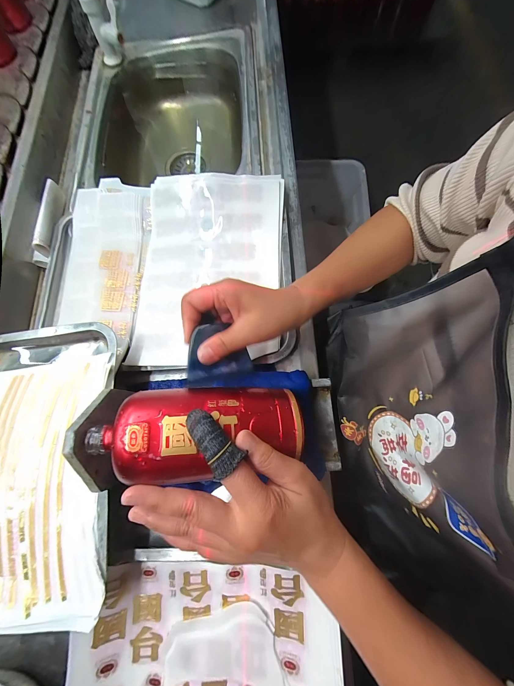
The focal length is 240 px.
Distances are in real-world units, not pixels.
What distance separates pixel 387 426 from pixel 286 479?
0.137 metres

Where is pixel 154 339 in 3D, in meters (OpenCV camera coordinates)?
(-0.146, -0.003, 0.349)

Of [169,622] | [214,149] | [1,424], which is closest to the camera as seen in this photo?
[169,622]

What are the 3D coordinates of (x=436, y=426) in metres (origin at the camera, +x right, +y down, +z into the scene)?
(0.142, 0.067, 0.191)

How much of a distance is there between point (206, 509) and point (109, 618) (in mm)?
230

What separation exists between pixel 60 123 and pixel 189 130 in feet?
0.949

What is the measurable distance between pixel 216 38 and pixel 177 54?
0.098 metres

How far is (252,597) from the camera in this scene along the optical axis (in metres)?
0.253

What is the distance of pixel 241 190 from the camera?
40.1cm

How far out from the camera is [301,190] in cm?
113.4

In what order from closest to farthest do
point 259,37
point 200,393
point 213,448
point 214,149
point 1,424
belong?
point 213,448
point 200,393
point 1,424
point 259,37
point 214,149

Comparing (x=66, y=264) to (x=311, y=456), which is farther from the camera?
(x=66, y=264)

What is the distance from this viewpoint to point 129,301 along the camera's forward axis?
1.240 feet

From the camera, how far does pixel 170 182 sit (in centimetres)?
41.2

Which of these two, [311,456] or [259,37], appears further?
[259,37]

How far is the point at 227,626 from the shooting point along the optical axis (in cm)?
24.8

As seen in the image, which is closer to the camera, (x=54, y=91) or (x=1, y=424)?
(x=1, y=424)

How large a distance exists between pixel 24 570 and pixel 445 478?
0.400m

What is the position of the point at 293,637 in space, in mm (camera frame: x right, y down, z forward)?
(38, 306, 239)

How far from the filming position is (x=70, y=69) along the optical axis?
1.920 feet

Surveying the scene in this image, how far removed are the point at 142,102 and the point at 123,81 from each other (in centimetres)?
5.5

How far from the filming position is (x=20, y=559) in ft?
0.791

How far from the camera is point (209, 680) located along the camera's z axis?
0.236 metres
